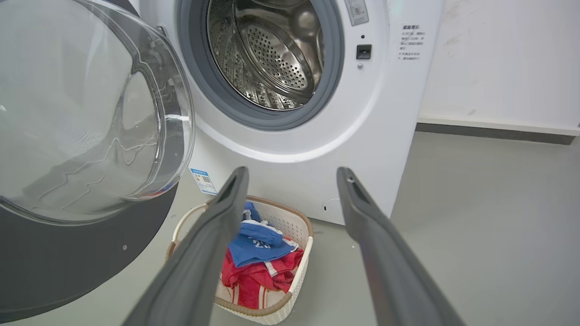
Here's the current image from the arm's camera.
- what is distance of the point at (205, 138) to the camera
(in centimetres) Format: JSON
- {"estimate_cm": 59.7}
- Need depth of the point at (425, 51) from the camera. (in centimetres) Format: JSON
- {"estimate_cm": 30.6}
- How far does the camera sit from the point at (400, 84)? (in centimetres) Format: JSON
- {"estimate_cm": 34.4}
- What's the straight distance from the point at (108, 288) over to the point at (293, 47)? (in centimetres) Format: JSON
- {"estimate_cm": 90.1}
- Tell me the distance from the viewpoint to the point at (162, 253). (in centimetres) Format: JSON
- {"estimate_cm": 65.3}
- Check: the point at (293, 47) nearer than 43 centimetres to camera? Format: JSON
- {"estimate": false}
